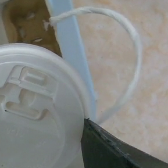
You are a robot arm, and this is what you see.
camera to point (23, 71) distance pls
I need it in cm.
13.2
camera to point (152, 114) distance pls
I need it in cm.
59.5
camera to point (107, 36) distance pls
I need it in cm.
57.0
